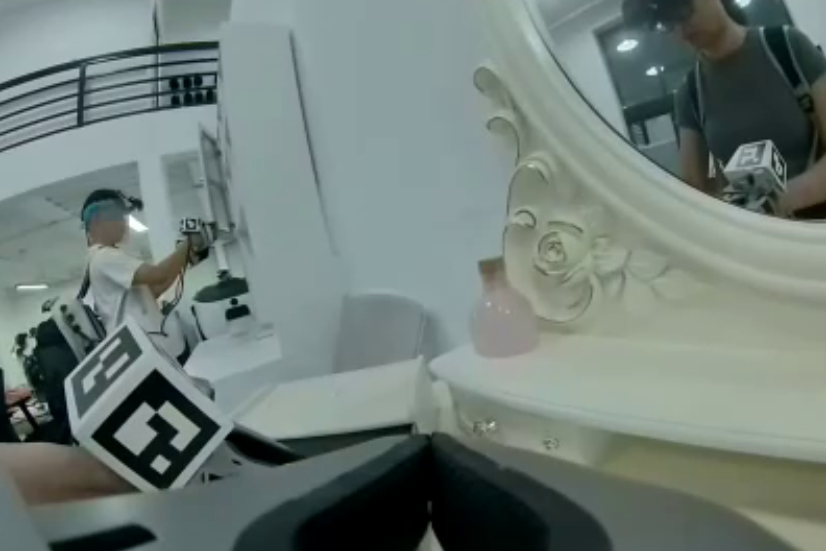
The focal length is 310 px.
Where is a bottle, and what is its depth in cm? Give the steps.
Location: (503, 322)
Endpoints: (476, 306), (530, 306)
Span in pixels = 530 - 476 = 54 px
Physical span: about 5.9 cm
Depth = focal length * physical span / span in pixels = 310 * 5.9 / 54 = 33.9 cm
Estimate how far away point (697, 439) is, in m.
0.141
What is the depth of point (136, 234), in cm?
215.6
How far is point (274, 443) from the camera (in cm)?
24.7
